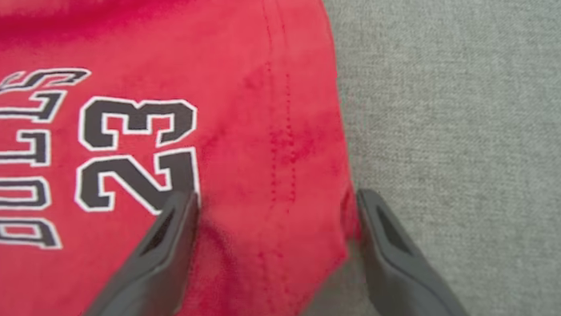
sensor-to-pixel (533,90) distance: 122 mm
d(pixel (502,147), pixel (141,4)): 131 mm
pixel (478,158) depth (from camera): 112 mm
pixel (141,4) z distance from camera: 144 mm
